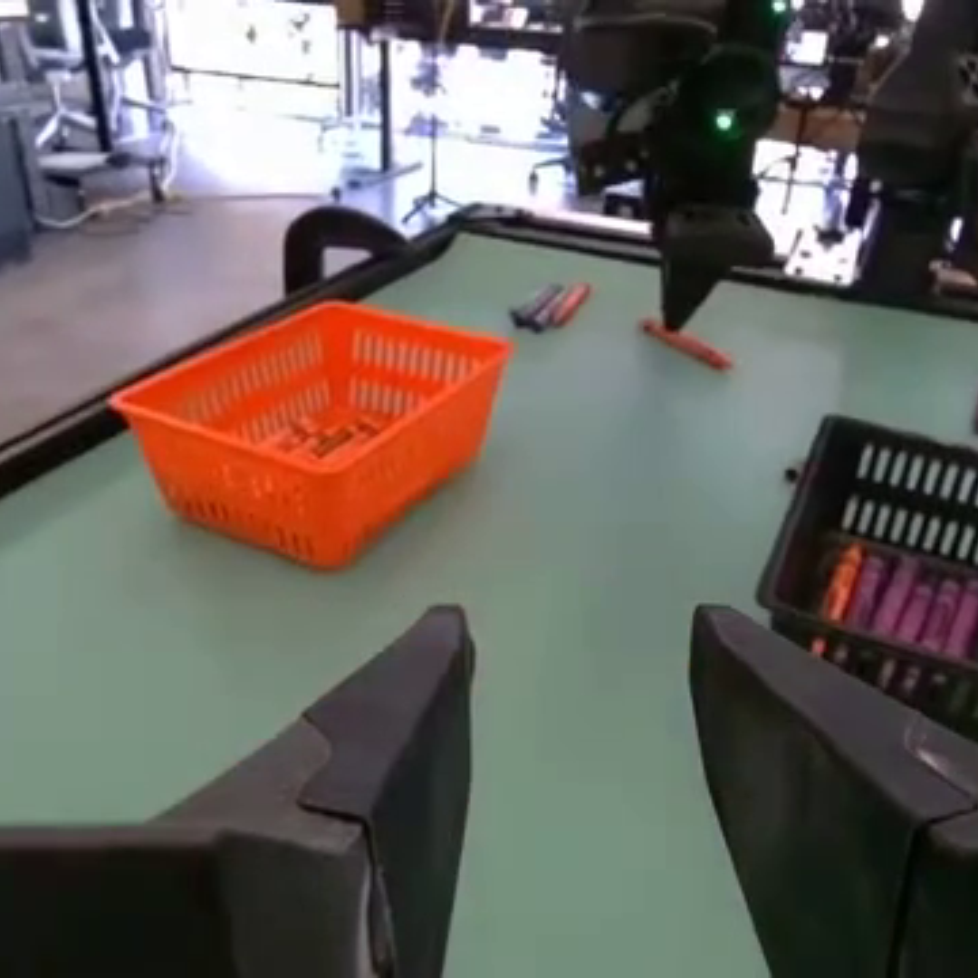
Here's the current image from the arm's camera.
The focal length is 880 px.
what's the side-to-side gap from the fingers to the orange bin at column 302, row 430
left: 4.5 inches
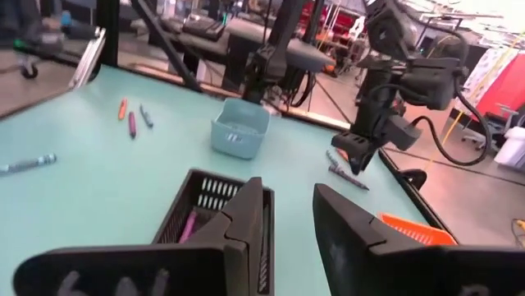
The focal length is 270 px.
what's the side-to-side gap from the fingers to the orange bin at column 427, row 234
right: 8.6 inches
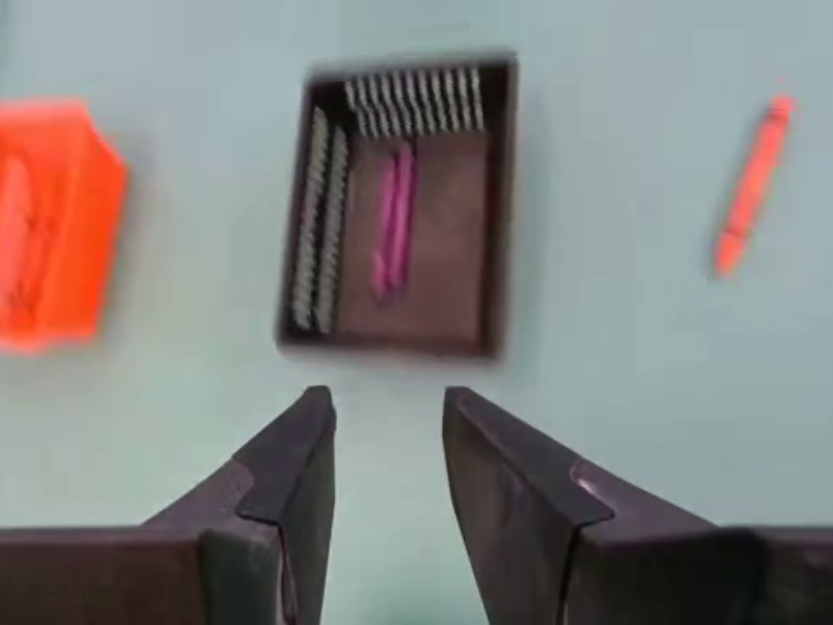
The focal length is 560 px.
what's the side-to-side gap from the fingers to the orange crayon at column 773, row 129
right: 8.5 inches
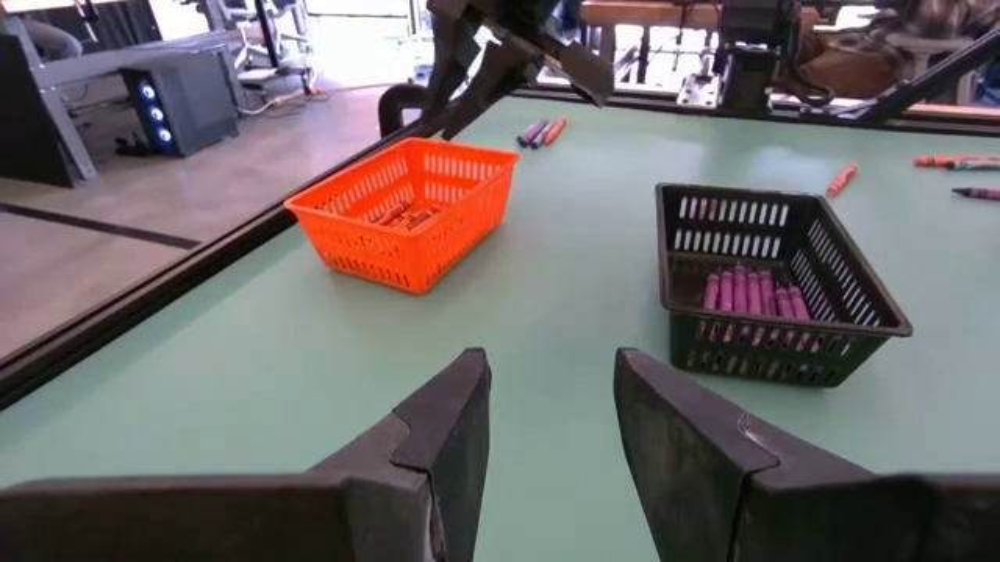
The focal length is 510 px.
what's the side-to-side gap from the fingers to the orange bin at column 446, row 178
left: 2.6 inches
